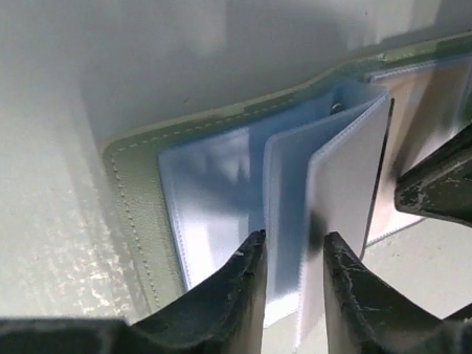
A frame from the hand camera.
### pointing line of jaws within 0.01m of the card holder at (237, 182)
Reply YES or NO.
NO.

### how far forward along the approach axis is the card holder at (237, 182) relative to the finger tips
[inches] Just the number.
0.7

